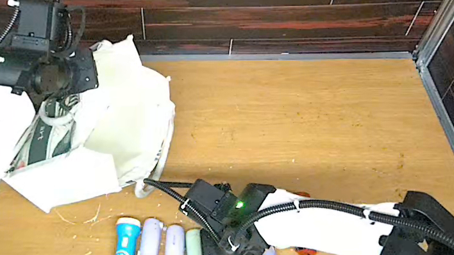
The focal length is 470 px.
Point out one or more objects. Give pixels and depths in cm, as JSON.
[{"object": "blue flashlight", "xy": [127, 235], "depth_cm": 88.4}]
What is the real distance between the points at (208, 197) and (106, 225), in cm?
30.8
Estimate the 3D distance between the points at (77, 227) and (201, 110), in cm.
39.0
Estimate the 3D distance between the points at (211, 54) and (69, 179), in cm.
59.4
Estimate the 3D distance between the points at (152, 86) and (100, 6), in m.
0.302
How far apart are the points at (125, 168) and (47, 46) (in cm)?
32.9
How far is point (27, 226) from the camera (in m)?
0.942
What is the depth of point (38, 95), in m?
0.566
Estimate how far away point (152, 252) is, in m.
0.866
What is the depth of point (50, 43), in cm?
60.4
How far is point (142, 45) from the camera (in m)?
1.225
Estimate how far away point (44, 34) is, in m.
0.598
